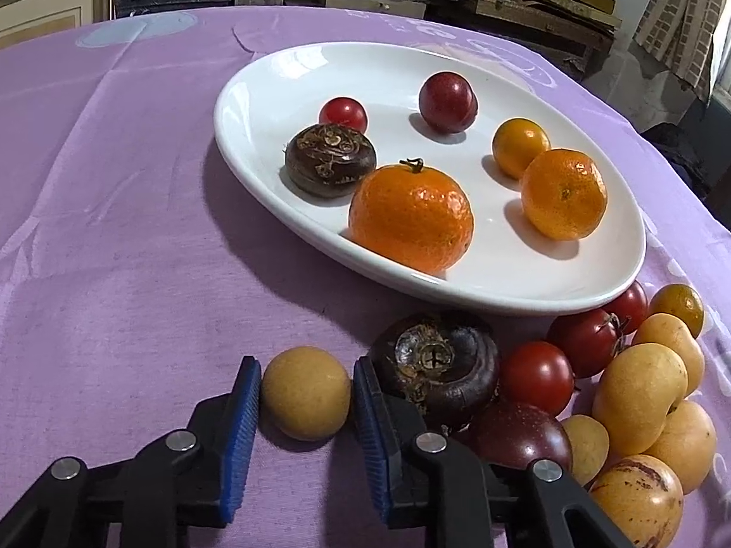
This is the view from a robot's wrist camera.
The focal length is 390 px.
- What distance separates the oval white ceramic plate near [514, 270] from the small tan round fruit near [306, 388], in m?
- roughly 0.118 metres
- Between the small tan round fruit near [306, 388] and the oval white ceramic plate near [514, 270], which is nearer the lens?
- the small tan round fruit
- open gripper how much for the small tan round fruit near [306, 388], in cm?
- roughly 2.6 centimetres
